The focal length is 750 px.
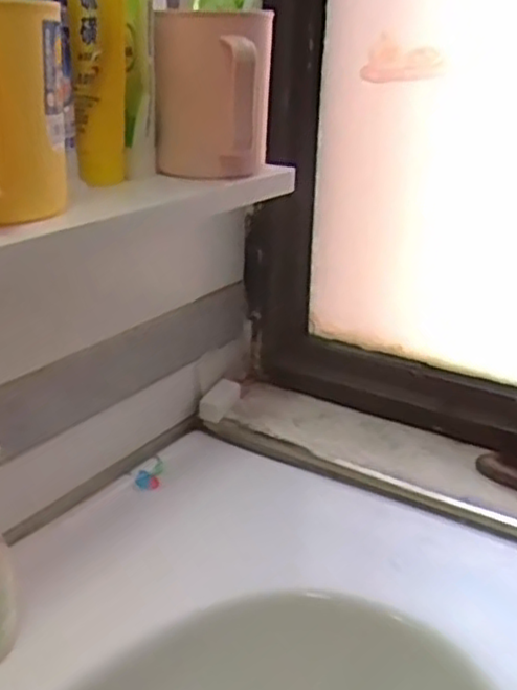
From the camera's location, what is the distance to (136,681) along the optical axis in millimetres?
514

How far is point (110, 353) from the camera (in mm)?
643

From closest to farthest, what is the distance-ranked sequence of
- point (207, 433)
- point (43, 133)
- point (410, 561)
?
point (43, 133), point (410, 561), point (207, 433)

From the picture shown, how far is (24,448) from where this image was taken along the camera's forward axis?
562mm

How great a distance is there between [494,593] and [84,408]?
351 mm

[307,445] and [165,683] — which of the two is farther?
[307,445]

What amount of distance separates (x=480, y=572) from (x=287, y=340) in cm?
31.2

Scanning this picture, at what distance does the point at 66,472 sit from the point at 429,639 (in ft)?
1.129

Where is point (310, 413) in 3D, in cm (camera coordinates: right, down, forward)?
(5.3, 7.0, 77.1)

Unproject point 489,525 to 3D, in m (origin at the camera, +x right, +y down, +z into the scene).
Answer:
(0.187, 0.147, 0.621)

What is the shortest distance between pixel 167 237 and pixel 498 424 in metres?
0.349

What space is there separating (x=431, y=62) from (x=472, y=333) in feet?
1.833

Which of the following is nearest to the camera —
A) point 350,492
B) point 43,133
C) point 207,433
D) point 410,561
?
point 43,133

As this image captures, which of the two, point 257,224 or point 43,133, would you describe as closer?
point 43,133

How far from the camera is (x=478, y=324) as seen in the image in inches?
43.57

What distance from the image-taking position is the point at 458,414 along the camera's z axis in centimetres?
72.1

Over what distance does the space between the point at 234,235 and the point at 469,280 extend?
0.450 metres

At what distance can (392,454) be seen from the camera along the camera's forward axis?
0.700 metres

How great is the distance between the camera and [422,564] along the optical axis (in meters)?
0.586

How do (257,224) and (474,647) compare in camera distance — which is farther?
(257,224)

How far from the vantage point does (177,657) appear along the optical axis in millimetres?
524

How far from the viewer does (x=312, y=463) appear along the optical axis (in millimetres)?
699

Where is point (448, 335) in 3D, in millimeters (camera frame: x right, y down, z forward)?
(287, -14, 1154)
